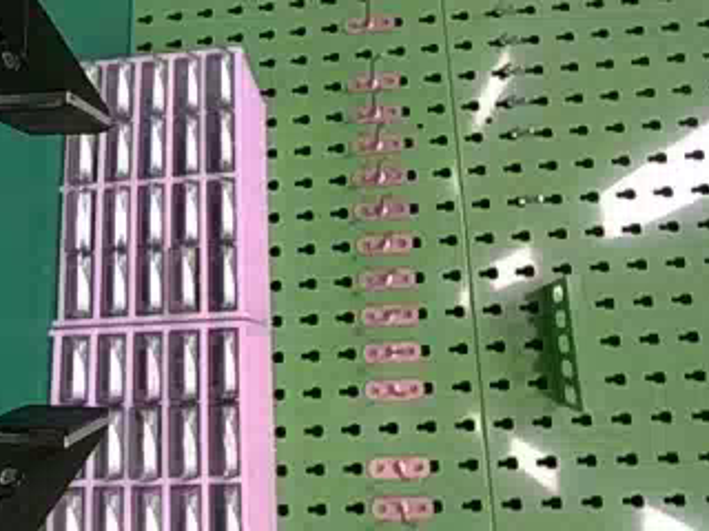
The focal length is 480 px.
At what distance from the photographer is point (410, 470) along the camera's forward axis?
24.26 inches

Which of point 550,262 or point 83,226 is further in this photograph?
point 550,262

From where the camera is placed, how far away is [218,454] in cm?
49.1

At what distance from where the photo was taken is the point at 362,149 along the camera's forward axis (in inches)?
27.67

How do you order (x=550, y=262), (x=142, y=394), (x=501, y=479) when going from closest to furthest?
1. (x=142, y=394)
2. (x=501, y=479)
3. (x=550, y=262)

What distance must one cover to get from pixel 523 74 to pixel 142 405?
2.225 ft

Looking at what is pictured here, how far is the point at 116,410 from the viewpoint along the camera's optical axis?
1.613 ft

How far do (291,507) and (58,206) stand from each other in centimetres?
47.6

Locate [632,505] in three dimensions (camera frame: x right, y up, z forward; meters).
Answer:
(0.349, -0.303, 0.617)

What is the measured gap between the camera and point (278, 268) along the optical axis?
0.67 m

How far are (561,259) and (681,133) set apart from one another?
0.824 ft

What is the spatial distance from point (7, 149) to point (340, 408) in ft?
1.60

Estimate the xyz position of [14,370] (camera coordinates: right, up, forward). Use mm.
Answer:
(-340, -106, 453)

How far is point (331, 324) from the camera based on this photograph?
65.9 cm

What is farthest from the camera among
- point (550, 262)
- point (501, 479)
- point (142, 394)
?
point (550, 262)

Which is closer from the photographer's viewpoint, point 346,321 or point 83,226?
point 83,226

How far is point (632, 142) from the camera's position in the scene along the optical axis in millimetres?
695

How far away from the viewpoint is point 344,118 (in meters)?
0.71

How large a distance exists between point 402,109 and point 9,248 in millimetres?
537

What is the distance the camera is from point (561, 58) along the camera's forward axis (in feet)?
2.36

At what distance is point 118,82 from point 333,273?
36.2 cm

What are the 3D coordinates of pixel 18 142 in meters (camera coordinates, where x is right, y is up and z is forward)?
(-0.353, 0.129, 0.478)

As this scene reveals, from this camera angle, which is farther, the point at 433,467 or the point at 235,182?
the point at 433,467
